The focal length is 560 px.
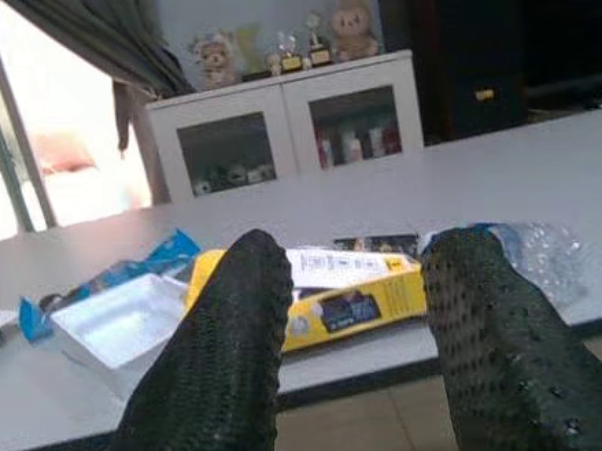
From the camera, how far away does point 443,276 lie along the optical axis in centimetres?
9.2

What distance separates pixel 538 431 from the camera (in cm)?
5.8

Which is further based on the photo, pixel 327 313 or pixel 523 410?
pixel 327 313

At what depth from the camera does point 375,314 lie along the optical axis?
425 mm

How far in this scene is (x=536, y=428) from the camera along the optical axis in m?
0.06

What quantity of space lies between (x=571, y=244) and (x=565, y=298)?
1.78 inches

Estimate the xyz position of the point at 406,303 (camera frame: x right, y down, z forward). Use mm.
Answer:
(82, 60, 427)

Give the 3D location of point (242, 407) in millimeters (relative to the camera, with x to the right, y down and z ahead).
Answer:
(-6, 20, 61)

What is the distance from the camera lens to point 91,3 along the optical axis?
1468 millimetres

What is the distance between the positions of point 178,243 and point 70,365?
203 mm

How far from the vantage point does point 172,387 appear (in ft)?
0.21

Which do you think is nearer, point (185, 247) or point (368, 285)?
point (368, 285)

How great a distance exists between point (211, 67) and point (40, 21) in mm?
451

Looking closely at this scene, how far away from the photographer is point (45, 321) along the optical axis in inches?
22.13

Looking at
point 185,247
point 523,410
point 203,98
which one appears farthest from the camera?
point 203,98

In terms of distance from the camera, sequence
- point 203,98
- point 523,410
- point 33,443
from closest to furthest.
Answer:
point 523,410, point 33,443, point 203,98

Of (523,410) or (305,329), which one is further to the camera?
(305,329)

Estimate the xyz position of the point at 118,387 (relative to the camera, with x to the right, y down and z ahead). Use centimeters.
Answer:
(-14.0, 12.5, 43.2)

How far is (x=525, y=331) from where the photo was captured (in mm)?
67

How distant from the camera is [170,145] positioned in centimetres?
137.4

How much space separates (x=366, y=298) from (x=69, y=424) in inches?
9.33

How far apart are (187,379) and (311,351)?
36.2 centimetres
